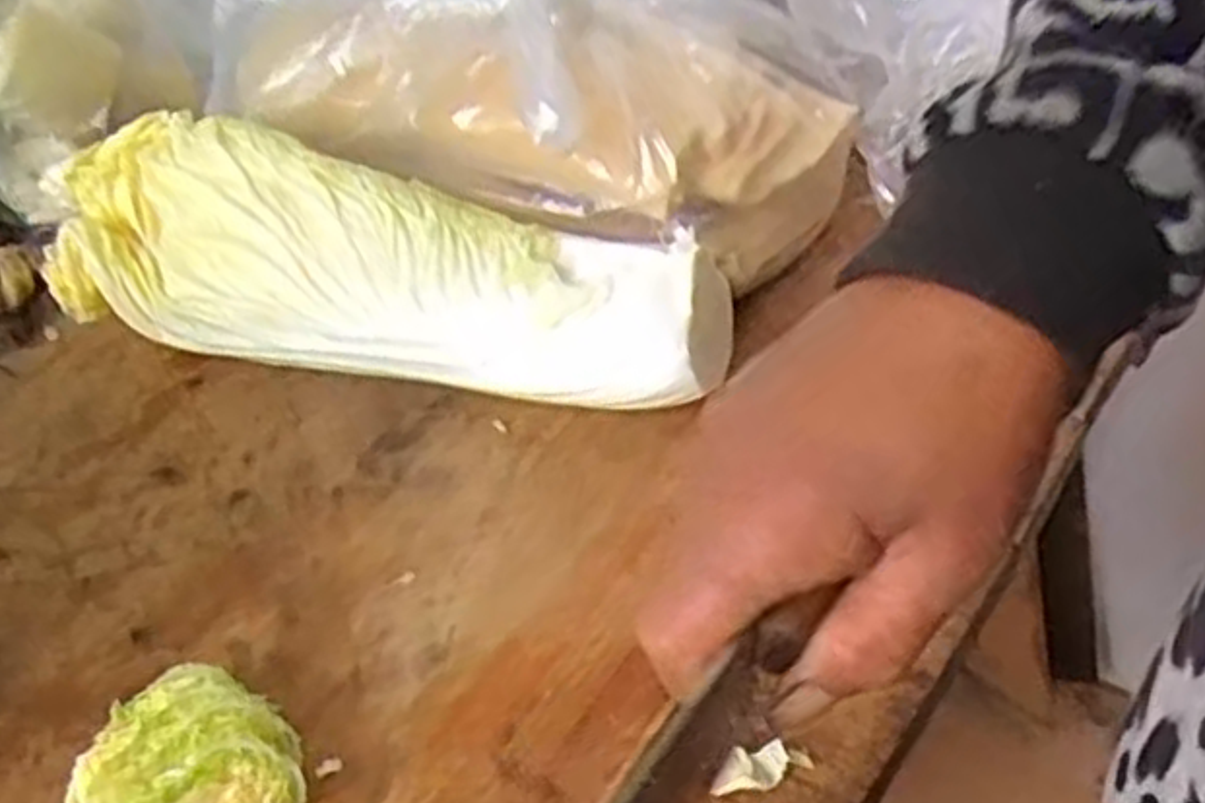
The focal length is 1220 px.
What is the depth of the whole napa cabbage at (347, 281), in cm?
53.3
